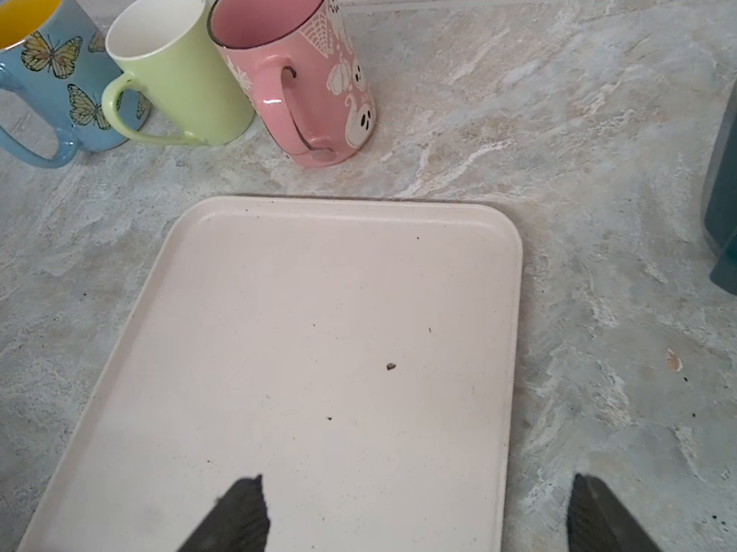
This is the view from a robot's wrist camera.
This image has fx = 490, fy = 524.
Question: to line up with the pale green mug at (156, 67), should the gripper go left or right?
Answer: Left.

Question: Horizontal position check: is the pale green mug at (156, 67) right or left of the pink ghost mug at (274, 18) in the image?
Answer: Left.

